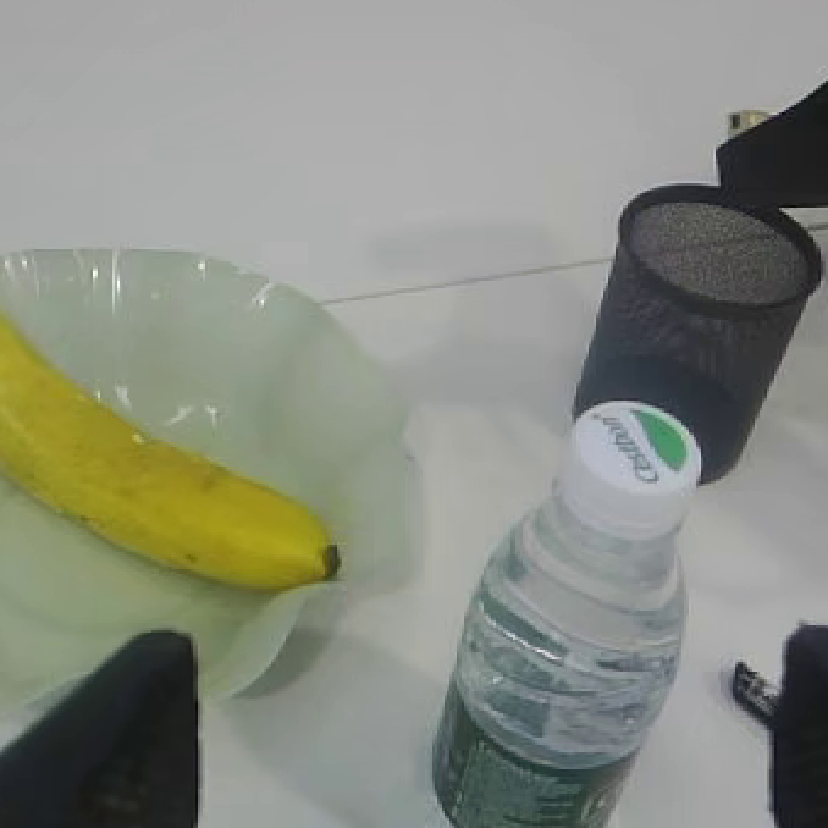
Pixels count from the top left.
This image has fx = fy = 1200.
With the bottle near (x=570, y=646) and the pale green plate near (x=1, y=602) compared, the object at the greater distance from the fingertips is the pale green plate.
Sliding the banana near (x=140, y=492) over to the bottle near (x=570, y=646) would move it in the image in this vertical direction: down.
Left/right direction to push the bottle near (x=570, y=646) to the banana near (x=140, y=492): left.
